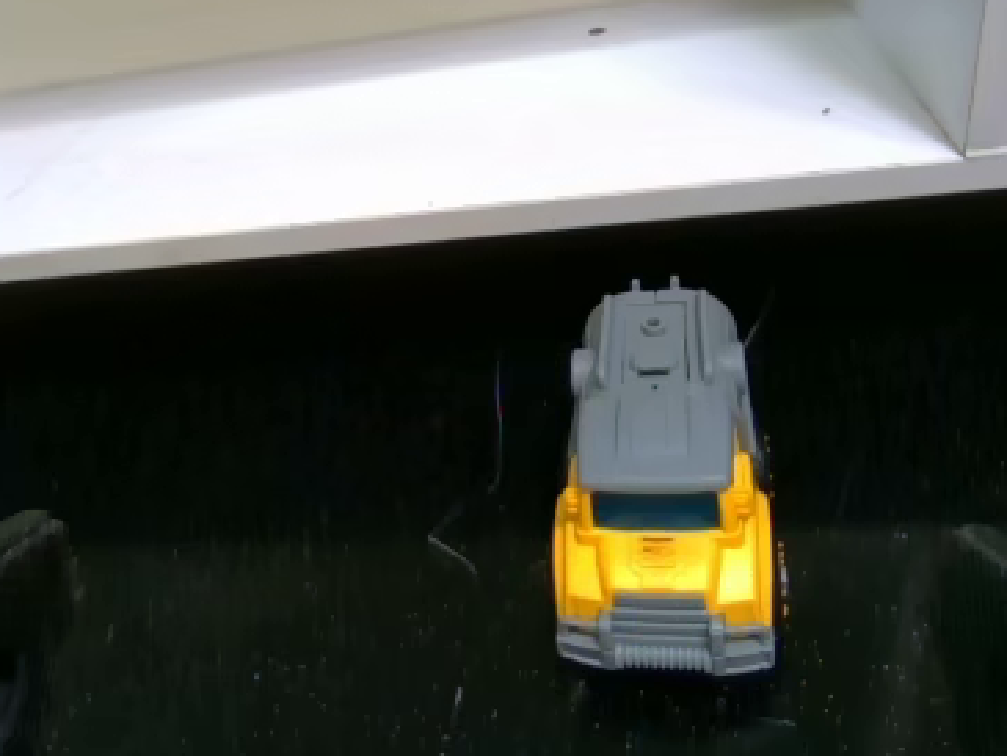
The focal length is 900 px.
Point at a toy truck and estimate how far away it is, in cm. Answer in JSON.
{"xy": [666, 580], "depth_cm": 22.6}
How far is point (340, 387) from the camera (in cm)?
38.7
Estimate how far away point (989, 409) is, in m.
0.304
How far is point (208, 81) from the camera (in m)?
0.468
